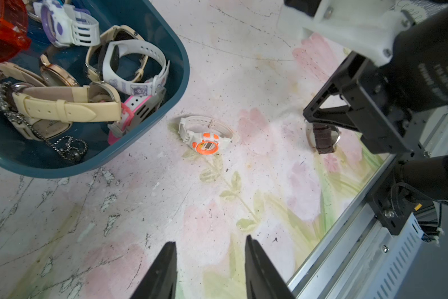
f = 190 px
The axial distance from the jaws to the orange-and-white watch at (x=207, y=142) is 12.8 cm.
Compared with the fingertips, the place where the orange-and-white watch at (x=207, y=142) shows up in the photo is higher.
